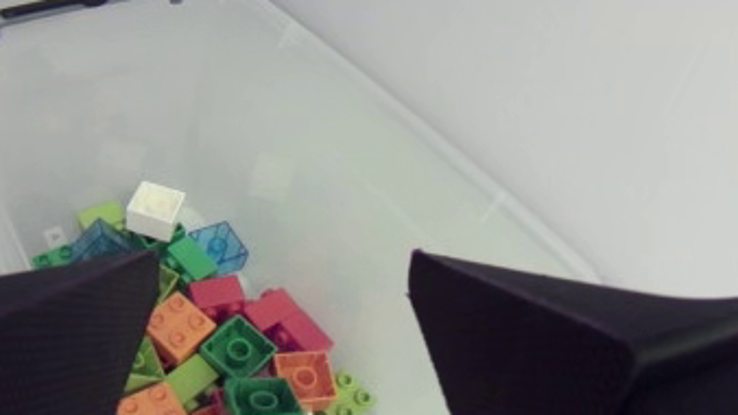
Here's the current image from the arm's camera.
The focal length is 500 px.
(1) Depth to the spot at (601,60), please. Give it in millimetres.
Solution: 393
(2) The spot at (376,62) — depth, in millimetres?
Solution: 565
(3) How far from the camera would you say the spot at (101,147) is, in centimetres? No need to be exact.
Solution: 28
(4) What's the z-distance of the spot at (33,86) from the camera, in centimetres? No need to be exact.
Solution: 22
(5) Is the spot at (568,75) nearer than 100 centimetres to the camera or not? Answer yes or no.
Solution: yes
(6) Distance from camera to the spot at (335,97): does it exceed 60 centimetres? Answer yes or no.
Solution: no
